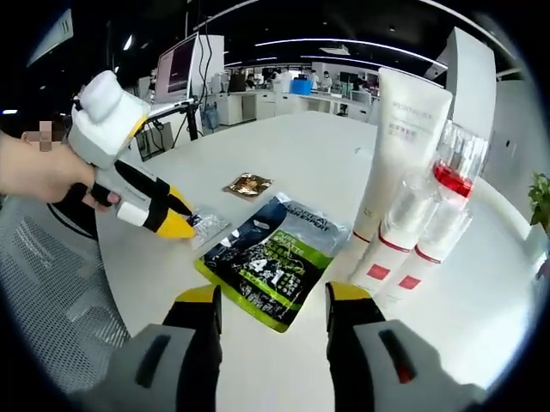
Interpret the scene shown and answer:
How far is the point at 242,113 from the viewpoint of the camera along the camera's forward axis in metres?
3.383

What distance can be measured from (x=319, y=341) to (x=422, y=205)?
128mm

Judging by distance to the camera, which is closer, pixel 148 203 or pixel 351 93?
pixel 148 203

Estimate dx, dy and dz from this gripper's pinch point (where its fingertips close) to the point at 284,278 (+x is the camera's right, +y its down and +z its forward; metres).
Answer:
(-0.002, 0.015, 0.035)

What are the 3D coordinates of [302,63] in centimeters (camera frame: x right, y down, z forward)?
(87.1, -422.7, 414.2)

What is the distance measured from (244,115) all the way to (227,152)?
348.9 cm

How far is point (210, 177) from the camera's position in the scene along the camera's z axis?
324 millimetres

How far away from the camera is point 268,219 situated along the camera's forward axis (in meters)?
0.227

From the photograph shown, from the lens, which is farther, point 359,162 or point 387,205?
point 359,162

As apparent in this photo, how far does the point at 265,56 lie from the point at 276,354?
615.0 cm

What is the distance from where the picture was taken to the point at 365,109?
1.766 meters

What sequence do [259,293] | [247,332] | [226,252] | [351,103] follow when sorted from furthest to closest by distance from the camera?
[351,103] → [226,252] → [259,293] → [247,332]

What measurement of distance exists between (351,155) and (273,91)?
280.4 cm

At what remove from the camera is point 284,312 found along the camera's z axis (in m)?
0.136

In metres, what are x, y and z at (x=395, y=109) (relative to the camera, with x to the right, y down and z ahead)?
(0.088, -0.069, 0.095)

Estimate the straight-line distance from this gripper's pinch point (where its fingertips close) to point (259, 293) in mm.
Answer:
41

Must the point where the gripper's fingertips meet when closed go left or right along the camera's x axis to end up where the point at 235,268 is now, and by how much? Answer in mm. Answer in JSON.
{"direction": "left", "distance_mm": 49}

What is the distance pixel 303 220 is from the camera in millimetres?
227

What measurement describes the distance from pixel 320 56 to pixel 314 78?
0.837 m

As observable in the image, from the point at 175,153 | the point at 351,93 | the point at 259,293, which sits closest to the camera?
the point at 259,293

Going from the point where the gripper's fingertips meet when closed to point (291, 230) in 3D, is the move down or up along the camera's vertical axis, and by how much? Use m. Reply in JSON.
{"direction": "up", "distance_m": 0.025}

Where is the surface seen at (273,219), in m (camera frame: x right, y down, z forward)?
(0.000, 0.018, 0.227)

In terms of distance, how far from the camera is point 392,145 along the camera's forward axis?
0.108m

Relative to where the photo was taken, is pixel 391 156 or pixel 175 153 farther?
pixel 175 153

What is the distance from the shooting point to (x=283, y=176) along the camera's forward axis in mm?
324

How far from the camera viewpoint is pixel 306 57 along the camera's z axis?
12.999 ft

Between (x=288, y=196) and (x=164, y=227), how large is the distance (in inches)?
7.03
